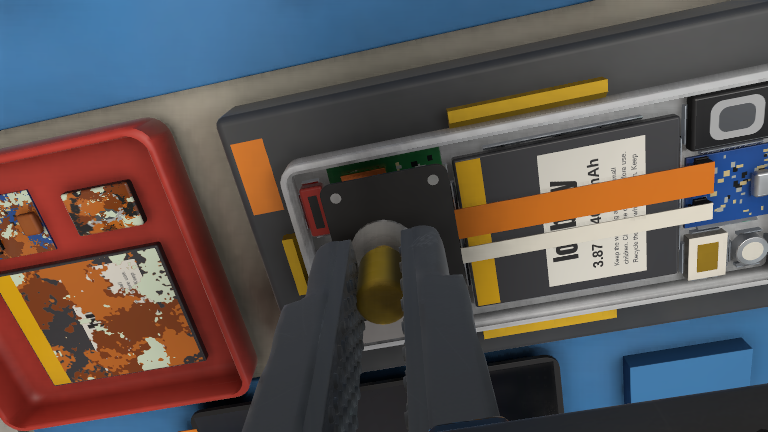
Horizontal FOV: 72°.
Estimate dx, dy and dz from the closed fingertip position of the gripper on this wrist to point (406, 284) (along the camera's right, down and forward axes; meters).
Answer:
(0.005, 0.002, -0.032)

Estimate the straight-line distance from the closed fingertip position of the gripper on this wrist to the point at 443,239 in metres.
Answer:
0.02

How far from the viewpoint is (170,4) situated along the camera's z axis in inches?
6.91

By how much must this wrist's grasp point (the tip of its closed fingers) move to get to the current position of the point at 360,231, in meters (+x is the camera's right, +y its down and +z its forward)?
(-0.007, -0.009, 0.007)

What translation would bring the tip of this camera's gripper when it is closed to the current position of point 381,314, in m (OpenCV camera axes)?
(0.000, 0.012, -0.016)

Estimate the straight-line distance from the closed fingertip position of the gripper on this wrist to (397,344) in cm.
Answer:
5.7

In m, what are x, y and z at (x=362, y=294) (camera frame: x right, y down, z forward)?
(-0.005, 0.020, 0.134)

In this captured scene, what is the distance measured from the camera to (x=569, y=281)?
0.19m

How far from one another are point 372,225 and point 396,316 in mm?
32

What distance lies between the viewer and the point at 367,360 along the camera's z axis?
8.31 inches

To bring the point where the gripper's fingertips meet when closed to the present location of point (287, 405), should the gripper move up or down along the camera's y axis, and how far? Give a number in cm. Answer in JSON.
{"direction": "down", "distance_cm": 1.9}

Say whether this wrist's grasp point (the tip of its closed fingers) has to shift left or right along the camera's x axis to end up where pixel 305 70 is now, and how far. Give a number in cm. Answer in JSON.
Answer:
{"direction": "left", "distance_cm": 2.7}

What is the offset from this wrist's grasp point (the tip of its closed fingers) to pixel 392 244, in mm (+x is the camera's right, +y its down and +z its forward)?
(3, -5, 4)

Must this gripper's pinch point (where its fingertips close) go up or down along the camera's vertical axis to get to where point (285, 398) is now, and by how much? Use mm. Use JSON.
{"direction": "down", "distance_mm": 18}

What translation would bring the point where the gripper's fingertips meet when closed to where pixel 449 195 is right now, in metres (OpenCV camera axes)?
(0.020, -0.020, 0.003)

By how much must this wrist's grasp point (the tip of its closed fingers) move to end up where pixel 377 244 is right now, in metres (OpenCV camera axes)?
(-0.002, -0.005, 0.004)

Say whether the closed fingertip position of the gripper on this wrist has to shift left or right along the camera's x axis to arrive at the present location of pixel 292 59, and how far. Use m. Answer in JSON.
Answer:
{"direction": "left", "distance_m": 0.031}

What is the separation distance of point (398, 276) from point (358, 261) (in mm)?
28

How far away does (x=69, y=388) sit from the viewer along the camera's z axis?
0.24m
